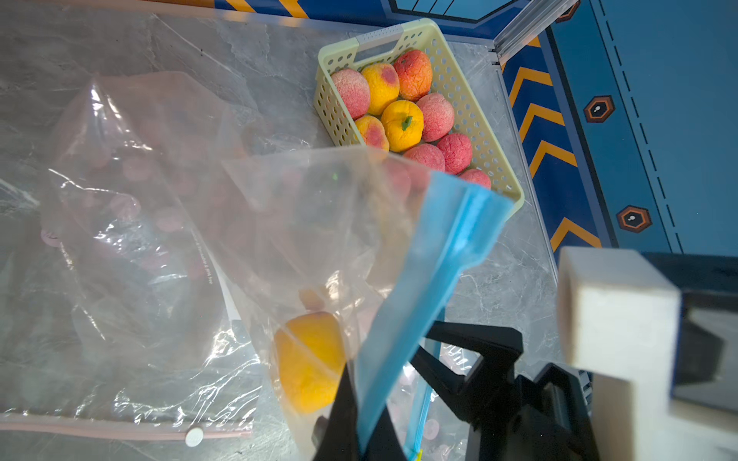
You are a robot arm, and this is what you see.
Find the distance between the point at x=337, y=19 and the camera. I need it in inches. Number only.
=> 17.3
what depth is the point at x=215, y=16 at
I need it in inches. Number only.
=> 13.8
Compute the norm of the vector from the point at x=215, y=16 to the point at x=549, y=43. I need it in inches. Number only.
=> 24.3
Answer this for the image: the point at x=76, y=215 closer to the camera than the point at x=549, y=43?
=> Yes.
